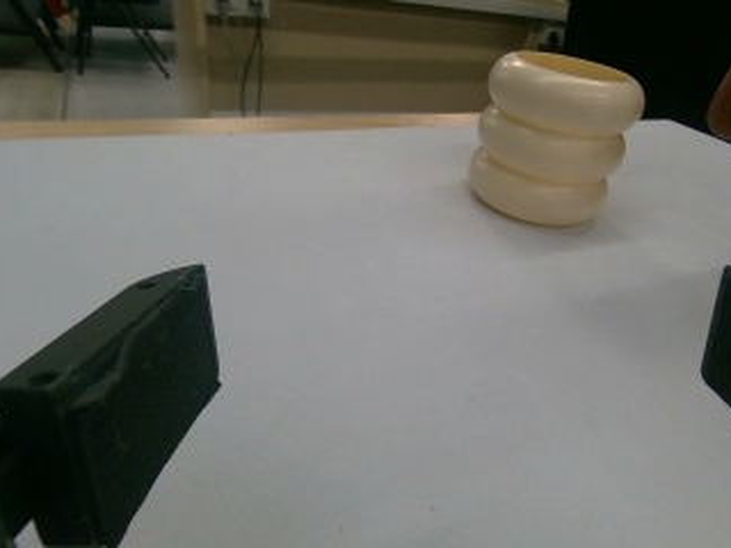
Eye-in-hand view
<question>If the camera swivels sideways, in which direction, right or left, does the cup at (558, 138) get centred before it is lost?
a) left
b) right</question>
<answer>b)</answer>
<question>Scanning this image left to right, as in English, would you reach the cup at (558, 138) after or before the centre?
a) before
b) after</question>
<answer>b)</answer>
